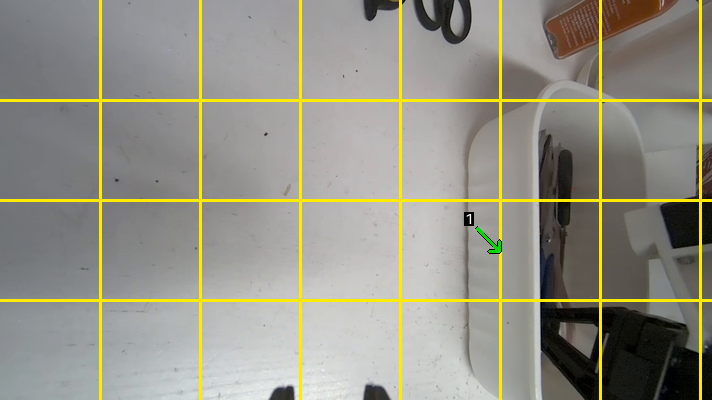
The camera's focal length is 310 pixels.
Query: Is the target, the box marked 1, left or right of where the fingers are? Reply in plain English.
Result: Compared with the jaws, the box marked 1 is off to the right.
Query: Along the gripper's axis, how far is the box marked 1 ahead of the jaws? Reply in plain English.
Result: Along the tool axis, the box marked 1 sits beyond the tool tip by 132 mm.
